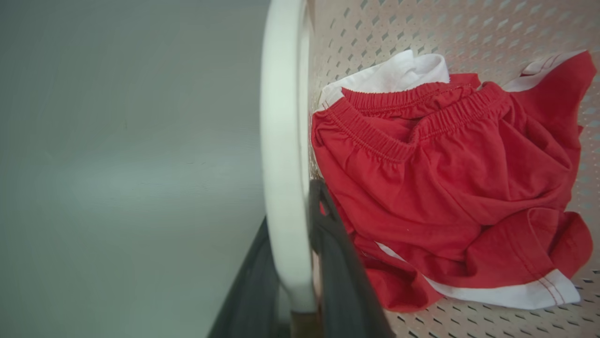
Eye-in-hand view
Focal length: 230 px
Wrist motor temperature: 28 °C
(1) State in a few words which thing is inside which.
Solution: Red shorts inside a basket
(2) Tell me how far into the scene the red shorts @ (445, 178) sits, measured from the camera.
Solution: About 14.9 cm
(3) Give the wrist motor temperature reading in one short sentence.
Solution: The wrist motor temperature is 28 °C.
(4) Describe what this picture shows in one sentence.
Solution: A gripper straddles the white rim of a perforated basket that holds red shorts with white trim, beside a plain grey surface.
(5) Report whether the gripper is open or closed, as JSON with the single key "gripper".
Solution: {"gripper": "open"}
